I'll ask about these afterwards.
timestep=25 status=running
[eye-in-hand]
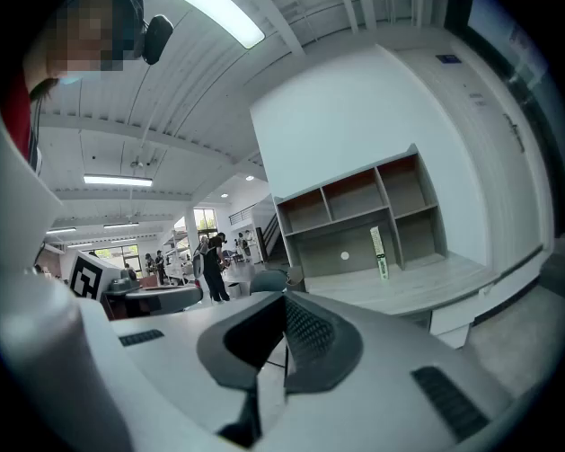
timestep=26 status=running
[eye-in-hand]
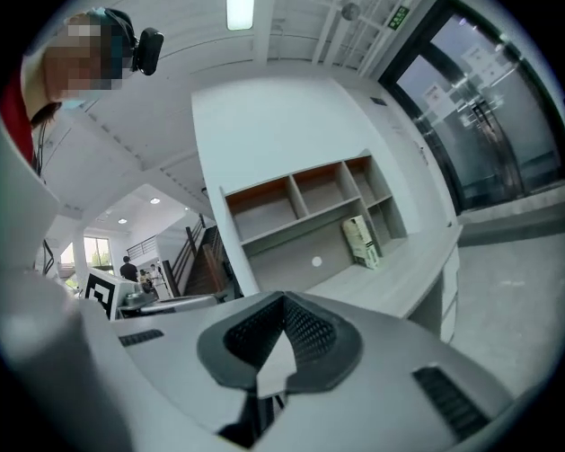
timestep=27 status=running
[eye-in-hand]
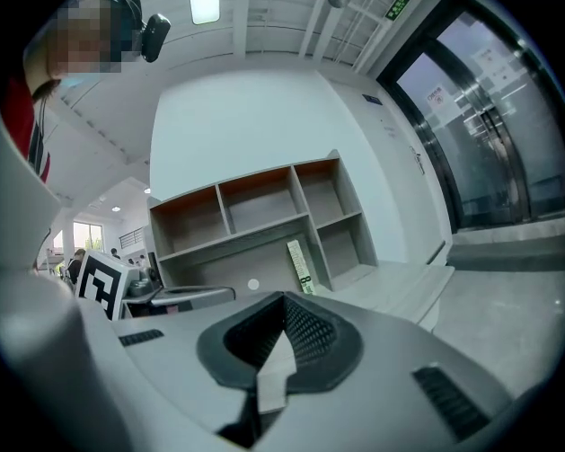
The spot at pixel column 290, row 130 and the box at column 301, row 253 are 2 feet apart.
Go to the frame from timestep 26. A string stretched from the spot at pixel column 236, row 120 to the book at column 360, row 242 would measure 3 feet.
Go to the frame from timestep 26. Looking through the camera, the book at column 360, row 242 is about 2 feet away.
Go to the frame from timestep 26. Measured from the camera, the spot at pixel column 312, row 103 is 3 feet away.
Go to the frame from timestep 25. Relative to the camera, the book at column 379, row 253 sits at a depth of 2 feet.
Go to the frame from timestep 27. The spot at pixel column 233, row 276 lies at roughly 2 feet from the camera.
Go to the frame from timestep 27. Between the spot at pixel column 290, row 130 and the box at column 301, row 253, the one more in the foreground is the box at column 301, row 253.
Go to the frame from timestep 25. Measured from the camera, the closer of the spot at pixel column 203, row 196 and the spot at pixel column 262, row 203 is the spot at pixel column 203, row 196.
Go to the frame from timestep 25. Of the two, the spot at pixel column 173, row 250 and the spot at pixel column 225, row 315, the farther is the spot at pixel column 173, row 250.
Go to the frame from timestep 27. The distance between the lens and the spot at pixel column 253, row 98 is 2 feet.
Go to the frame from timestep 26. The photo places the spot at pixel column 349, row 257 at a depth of 2 feet.
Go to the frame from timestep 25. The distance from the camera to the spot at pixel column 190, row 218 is 12 feet.
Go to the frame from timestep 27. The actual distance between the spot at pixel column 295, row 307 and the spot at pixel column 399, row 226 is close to 3 feet.
